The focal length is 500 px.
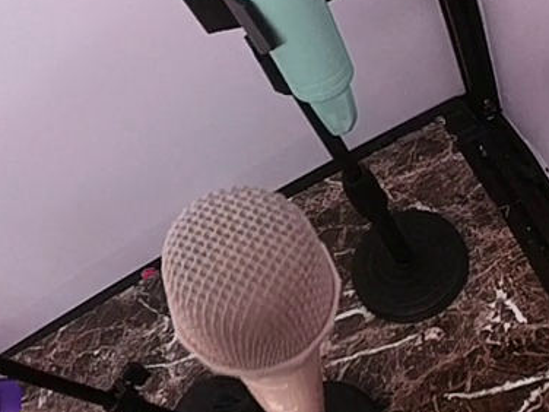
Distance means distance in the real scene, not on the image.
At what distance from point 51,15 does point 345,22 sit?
0.873ft

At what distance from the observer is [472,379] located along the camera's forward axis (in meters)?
0.365

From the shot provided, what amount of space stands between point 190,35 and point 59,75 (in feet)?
0.414

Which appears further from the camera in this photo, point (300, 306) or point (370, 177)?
point (370, 177)

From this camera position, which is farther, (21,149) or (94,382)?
(94,382)

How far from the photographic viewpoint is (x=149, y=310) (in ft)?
1.898

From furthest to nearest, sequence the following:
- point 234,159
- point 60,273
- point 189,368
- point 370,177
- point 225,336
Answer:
point 60,273 > point 234,159 > point 189,368 > point 370,177 > point 225,336

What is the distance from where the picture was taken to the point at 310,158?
572mm

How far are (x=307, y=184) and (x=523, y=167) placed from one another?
24.3cm

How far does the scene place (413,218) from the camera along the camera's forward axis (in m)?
0.456

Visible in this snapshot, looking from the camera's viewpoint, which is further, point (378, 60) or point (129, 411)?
point (378, 60)

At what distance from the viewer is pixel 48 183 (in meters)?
0.512

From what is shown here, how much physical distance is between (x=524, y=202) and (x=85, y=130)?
43.7 cm

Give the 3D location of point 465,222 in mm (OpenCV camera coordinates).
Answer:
(177, 14, 443)

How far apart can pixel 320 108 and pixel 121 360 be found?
1.457 ft

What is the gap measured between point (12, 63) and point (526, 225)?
49.3 centimetres

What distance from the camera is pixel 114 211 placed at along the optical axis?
1.853ft

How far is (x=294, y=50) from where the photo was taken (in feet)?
0.667

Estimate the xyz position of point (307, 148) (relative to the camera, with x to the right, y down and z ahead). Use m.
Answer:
(0.037, -0.065, 0.560)

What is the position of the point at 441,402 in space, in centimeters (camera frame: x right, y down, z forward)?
(13.4, 15.8, 36.7)

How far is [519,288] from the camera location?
38.3 centimetres

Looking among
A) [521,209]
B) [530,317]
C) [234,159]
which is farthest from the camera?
[234,159]

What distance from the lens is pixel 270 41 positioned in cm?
19.8
